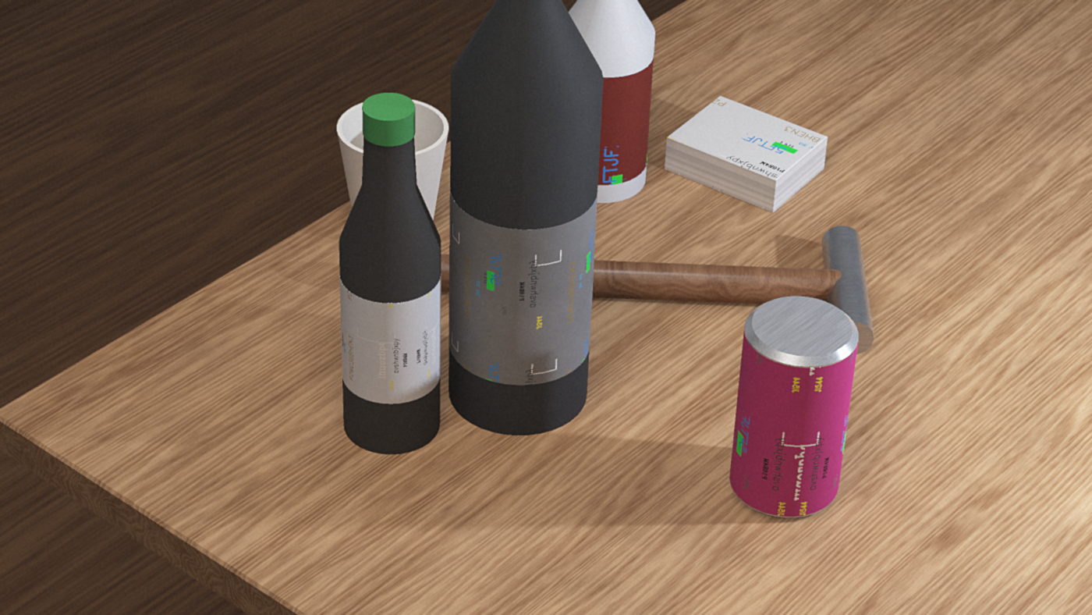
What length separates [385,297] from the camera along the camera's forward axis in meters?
1.402

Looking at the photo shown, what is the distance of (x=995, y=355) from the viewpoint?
157.2 cm

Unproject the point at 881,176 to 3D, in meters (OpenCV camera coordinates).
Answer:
(0.242, -0.095, 1.740)

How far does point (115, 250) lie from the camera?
274.6cm

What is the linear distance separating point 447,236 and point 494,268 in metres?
0.248

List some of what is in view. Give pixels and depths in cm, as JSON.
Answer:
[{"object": "bottle", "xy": [390, 292], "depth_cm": 140.0}]

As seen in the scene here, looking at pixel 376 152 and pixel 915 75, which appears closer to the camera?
pixel 376 152

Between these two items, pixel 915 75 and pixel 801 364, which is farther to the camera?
pixel 915 75

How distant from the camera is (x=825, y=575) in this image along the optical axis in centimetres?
139.7

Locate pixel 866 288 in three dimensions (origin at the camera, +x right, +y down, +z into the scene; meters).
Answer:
(0.212, -0.013, 1.594)

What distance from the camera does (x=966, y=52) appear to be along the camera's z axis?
1887mm

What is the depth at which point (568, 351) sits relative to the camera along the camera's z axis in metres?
1.466

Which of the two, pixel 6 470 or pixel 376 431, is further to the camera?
pixel 6 470

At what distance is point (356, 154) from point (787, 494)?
15.20 inches

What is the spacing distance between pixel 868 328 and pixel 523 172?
0.982 ft

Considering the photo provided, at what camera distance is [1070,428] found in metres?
1.513

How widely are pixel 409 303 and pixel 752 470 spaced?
22.5 cm

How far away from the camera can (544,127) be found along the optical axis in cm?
135.9
